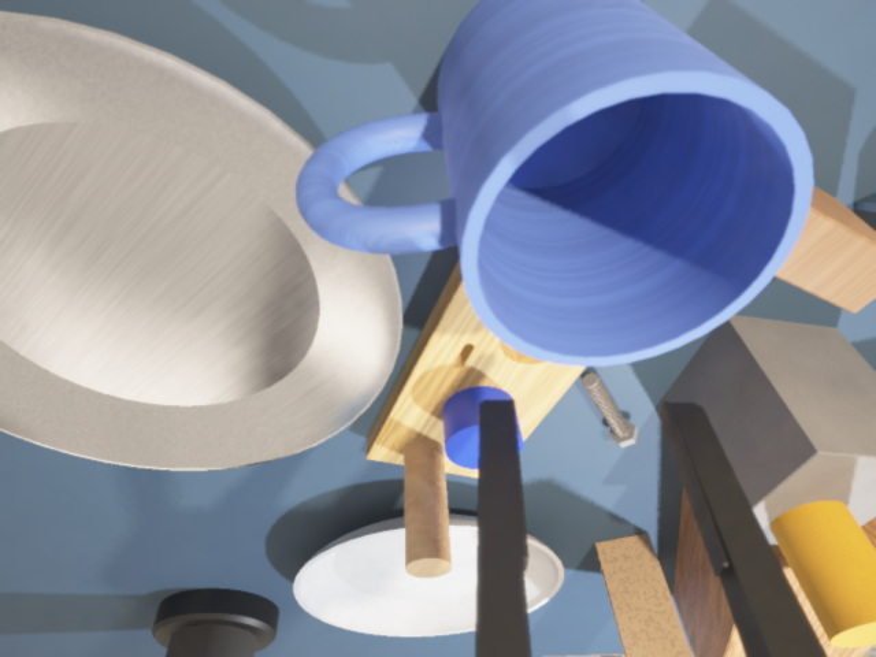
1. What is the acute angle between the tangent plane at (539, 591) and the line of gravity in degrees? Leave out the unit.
40
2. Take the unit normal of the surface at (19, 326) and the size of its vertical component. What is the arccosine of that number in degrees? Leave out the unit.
0
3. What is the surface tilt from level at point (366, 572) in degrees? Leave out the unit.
0
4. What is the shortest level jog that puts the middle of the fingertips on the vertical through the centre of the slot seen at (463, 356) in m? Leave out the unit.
0.07
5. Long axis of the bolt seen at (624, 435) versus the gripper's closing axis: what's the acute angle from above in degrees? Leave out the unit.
60
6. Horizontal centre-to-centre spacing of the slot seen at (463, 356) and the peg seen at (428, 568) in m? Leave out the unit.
0.07
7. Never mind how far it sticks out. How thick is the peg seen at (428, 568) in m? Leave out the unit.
0.02
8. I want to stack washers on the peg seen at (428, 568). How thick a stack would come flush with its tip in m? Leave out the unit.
0.06
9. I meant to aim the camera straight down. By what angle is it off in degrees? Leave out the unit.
43
